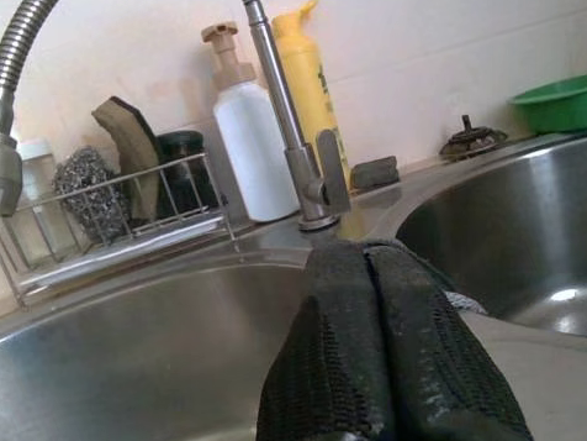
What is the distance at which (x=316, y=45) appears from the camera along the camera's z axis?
50.5cm

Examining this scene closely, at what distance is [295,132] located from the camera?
0.428m

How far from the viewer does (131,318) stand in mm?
437

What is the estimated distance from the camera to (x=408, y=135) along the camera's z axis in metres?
0.573

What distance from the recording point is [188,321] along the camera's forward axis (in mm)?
439

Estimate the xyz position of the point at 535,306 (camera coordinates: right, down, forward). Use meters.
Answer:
(0.245, 0.088, 0.490)

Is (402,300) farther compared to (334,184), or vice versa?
(334,184)

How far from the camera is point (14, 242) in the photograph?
18.69 inches

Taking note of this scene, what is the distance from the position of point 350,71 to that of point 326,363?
0.518m

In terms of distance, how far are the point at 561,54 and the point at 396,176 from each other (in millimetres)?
279

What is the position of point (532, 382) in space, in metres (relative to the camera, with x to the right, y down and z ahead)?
(0.082, 0.056, 0.168)

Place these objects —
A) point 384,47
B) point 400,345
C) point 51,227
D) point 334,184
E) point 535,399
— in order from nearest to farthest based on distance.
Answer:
1. point 400,345
2. point 535,399
3. point 334,184
4. point 51,227
5. point 384,47

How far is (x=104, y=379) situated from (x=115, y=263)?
98 millimetres

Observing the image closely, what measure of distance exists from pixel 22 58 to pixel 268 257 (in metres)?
0.217

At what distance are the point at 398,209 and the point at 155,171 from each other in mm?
217

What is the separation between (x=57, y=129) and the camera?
19.46 inches

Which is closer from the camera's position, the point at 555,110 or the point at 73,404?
the point at 73,404

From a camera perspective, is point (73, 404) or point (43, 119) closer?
point (73, 404)

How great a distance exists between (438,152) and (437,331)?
1.803 ft

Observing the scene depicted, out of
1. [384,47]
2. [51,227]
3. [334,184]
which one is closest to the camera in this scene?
[334,184]

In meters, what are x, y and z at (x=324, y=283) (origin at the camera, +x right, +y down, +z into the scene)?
(0.005, 0.009, 0.074)

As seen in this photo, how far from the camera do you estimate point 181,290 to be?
43.7cm

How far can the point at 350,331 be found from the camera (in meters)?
0.064
